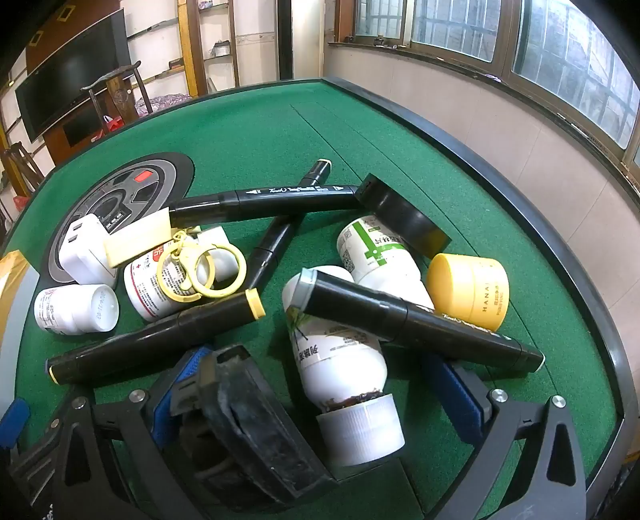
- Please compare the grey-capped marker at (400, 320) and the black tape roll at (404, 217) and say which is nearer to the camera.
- The grey-capped marker is closest.
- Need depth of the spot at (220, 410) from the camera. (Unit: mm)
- 52 mm, roughly.
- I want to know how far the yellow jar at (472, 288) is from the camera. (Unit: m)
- I'd estimate 0.090 m.
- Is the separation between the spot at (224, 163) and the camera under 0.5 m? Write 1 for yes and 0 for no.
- 1
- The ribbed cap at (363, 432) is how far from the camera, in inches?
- That's 2.7 in.
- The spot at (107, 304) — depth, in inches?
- I'd estimate 4.3 in.
